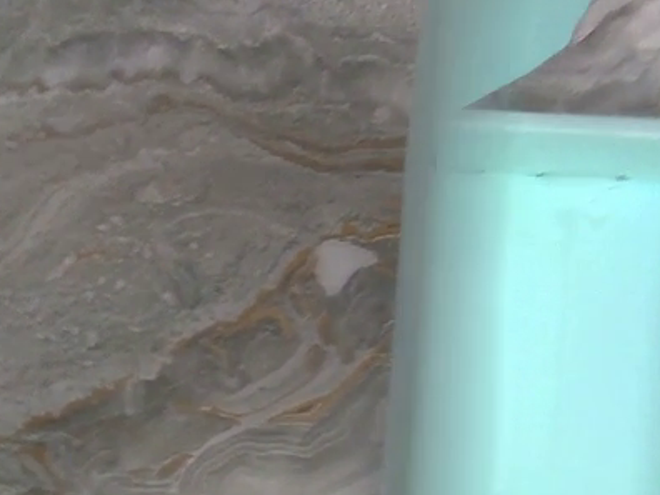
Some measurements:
what is distance of the box located at (x=572, y=370) to the camera -> around 211 mm
what is distance of pixel (x=115, y=99) to the camera -> around 252 mm
what is distance of pixel (x=429, y=427) to the camera -> around 216 mm
what is distance of pixel (x=615, y=15) to the camera -> around 225 mm
what is distance of pixel (x=290, y=199) to the camera -> around 235 mm
